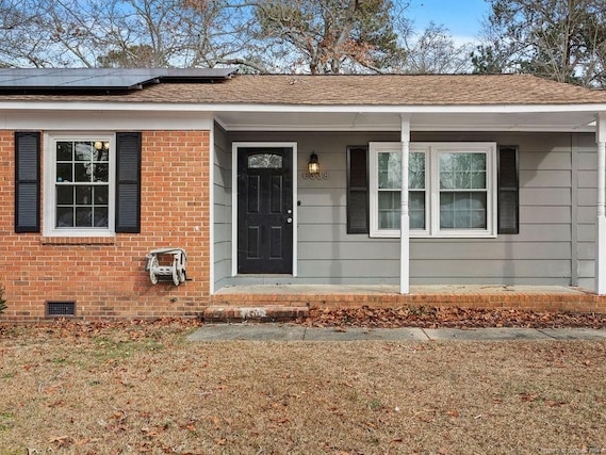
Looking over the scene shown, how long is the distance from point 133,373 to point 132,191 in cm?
289

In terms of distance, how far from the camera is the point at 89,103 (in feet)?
20.1

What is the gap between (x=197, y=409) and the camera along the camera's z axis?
3420 millimetres

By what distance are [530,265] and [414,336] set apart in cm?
307

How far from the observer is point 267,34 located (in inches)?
681

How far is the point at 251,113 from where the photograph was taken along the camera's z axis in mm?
6556

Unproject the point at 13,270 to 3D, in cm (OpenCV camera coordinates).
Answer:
(-373, 55, 642)

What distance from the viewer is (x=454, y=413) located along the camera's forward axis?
3300 millimetres

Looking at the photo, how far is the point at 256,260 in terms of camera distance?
24.8 feet

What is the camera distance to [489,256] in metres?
7.46

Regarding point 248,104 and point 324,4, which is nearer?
point 248,104

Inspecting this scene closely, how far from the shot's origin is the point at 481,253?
7.45m

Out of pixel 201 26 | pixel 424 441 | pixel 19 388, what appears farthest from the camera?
pixel 201 26

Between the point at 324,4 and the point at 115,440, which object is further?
the point at 324,4

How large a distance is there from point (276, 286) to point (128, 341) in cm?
248

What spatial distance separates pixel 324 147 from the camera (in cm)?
751

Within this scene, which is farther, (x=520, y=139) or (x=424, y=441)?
(x=520, y=139)

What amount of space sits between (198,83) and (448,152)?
400 centimetres

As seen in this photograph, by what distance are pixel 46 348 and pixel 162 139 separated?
9.39 ft

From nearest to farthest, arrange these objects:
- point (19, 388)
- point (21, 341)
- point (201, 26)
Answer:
point (19, 388) < point (21, 341) < point (201, 26)

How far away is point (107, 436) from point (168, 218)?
3.70 metres

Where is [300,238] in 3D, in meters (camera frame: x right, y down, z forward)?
(-0.03, 0.16, 7.53)

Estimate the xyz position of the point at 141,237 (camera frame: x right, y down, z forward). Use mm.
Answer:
(-2103, 125, 6437)
